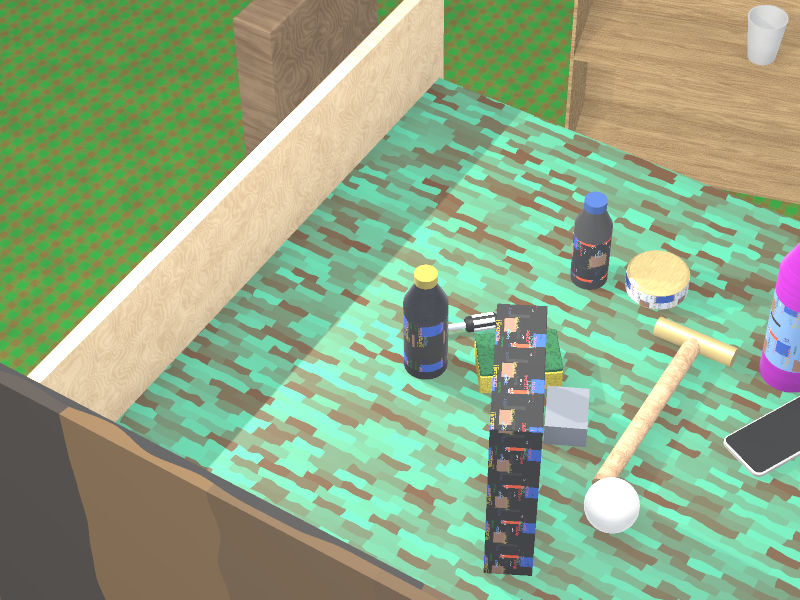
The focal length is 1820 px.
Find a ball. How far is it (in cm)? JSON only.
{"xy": [611, 505], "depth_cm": 214.6}
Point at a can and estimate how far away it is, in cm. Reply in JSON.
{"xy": [657, 279], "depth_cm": 242.9}
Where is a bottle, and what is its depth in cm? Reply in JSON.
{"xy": [592, 243], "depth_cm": 239.9}
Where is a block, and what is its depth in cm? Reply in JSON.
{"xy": [566, 416], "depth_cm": 226.9}
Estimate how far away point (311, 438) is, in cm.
229.5
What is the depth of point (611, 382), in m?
2.353
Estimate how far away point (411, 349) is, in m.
2.326
